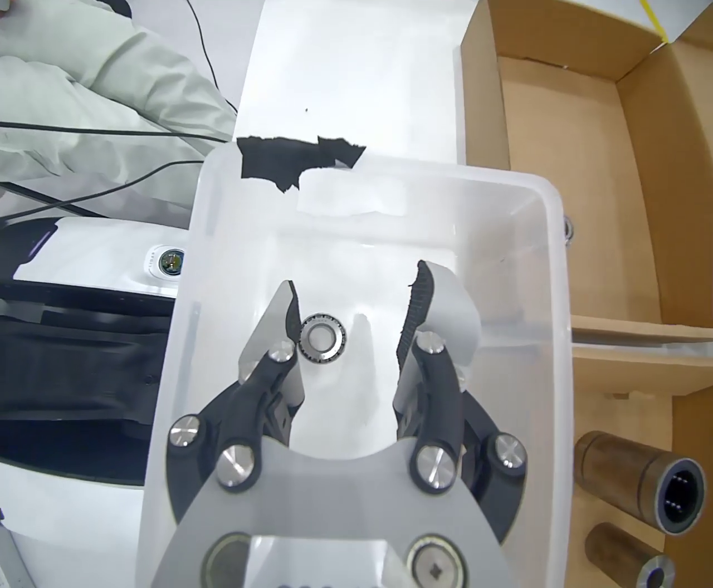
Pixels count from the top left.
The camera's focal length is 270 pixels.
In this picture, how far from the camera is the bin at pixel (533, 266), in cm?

Approx. 14.6 cm

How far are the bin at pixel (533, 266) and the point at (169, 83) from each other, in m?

Approx. 0.636 m

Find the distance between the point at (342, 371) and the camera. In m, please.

Approx. 0.212 m

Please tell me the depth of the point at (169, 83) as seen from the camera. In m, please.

Approx. 0.460 m

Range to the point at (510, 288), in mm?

Approx. 165 mm

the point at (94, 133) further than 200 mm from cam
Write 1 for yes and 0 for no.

1

